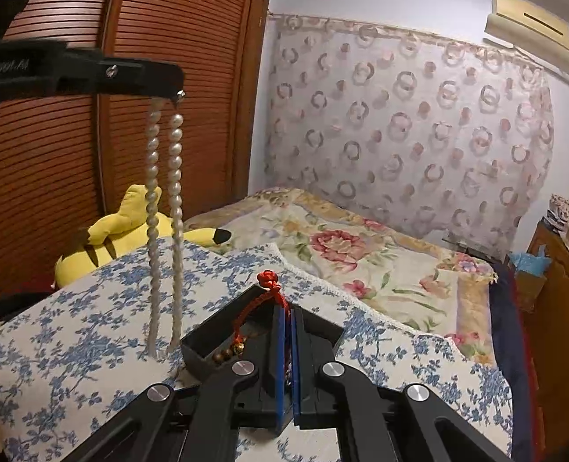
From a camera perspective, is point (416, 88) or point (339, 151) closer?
point (416, 88)

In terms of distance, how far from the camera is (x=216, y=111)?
3.799ft

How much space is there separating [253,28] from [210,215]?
1.037 meters

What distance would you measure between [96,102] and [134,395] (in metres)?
0.863

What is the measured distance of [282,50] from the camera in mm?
1911

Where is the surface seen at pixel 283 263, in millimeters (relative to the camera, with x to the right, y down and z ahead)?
(-2, 113, 949)

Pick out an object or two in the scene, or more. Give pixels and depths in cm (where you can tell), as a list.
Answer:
- black box (201, 347): 27.2 cm
- quilt (70, 338): 25.9 cm
- pearls (176, 233)
- red cord (274, 290)

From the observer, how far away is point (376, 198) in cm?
201.7

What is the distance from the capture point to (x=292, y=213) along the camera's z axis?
1.334 m

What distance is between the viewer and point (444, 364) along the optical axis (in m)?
0.293

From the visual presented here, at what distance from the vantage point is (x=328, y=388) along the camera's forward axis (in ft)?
0.228

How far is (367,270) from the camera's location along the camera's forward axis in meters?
1.006

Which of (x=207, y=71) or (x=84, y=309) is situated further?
(x=207, y=71)

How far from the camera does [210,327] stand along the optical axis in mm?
277

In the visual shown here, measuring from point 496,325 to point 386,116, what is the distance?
1.575m

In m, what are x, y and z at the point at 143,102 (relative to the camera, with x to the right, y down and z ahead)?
(-0.503, -0.470, 0.799)

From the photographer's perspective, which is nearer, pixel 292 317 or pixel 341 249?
pixel 292 317

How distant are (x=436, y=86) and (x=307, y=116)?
3.439 ft
